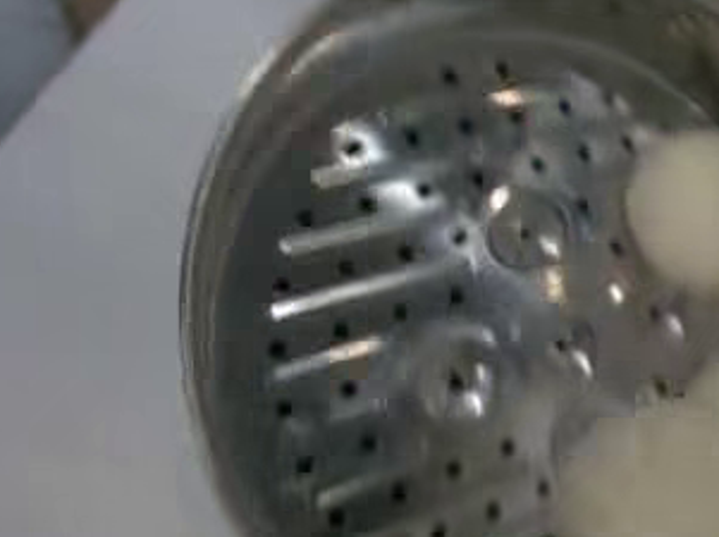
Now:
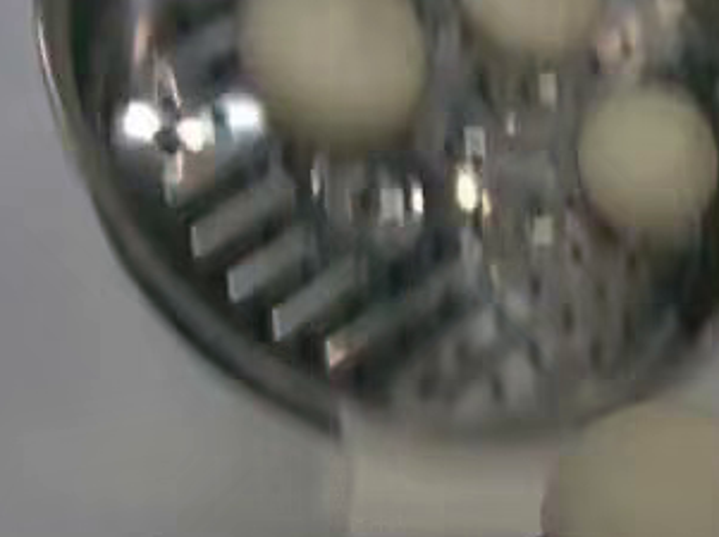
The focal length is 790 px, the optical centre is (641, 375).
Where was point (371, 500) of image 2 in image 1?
out of view
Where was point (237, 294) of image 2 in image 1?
[291, 444]
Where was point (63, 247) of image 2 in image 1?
[149, 284]
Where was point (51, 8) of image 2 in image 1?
[230, 148]
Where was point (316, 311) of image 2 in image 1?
[362, 483]
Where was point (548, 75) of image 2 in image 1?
[683, 308]
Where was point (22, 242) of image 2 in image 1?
[113, 267]
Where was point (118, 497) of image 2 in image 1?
out of view
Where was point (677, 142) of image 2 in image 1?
out of view
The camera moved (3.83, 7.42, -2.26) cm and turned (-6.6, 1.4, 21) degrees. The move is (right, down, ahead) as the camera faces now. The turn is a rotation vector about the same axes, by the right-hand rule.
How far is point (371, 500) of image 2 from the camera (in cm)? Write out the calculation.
Same point in image 1: out of view, so can't triangulate
Estimated depth ≈ 29.2 cm
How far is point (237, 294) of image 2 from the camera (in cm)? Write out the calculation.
Same point in image 1: (291, 444)
Lens distortion: small
Corrected for the turn = (291, 444) rotated by (6.6, -1.4, -21) degrees = (304, 479)
Parallax in y = 479 - 294 = 185 px
Pixels from centre = 479 - 375 = 104 px
Depth = (focal length · move down - pixels from centre · move ahead) / parallax = (790 · 7.42 - 104 · (-2.26)) / 185 = (5861.8 - (-235.04)) / 185 = 6096.84 / 185 = 33.0 cm
